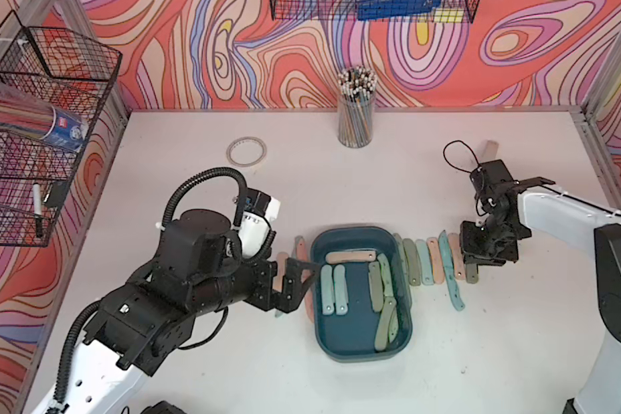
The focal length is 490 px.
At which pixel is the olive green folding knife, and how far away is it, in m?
(415, 263), 0.963 m
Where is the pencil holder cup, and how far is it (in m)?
(356, 86), 1.018 m
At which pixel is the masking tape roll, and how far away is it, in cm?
(246, 152), 115.1 cm
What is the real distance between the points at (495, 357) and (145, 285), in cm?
63.2
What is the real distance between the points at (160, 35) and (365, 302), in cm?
73.1
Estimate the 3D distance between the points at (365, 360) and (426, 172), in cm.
44.1
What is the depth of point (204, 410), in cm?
83.6
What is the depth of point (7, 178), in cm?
76.7
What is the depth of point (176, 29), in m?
1.09
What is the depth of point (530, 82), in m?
1.23
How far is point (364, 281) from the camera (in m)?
0.93
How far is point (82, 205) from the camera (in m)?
1.08
